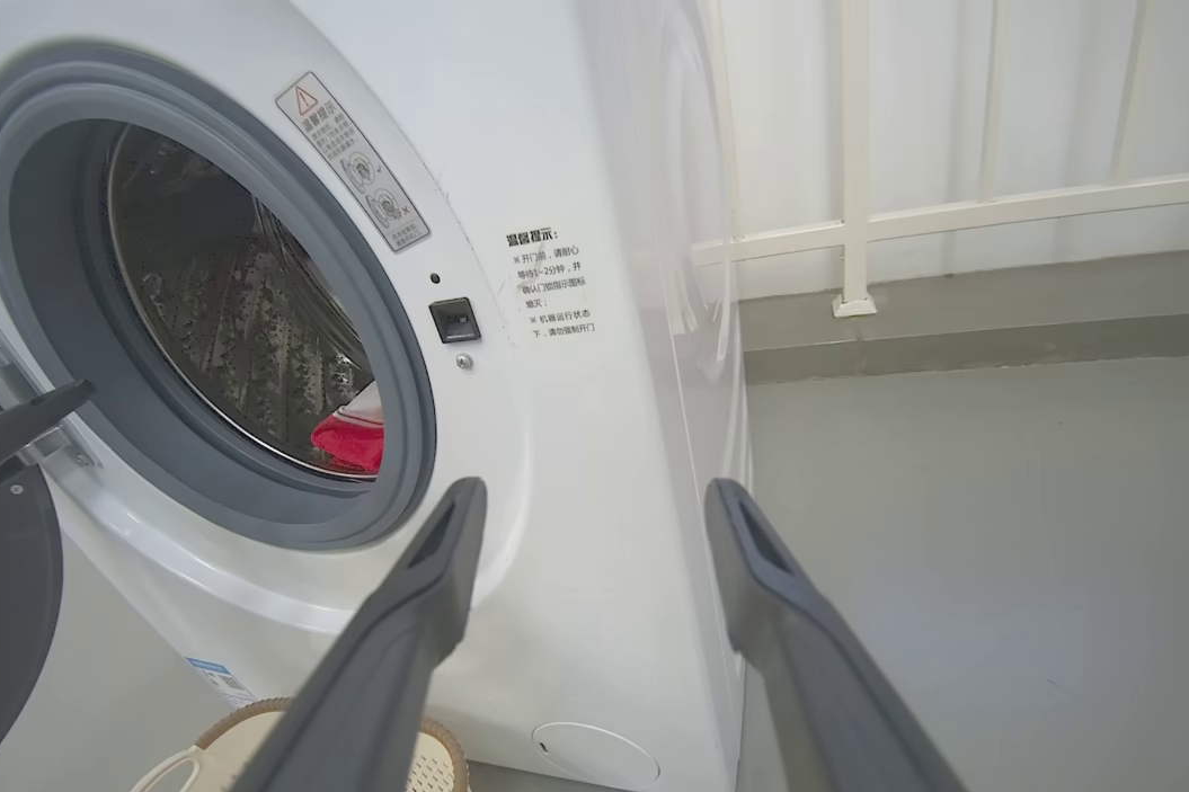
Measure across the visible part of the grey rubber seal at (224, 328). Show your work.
Physical size ≈ 32.3 cm
Opposite edges: (10, 66), (390, 530)
Size in the image = √((390 - 10)² + (530 - 66)²) = 600 px
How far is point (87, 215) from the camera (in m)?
0.374
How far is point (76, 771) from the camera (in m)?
0.628
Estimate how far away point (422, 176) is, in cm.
23.2
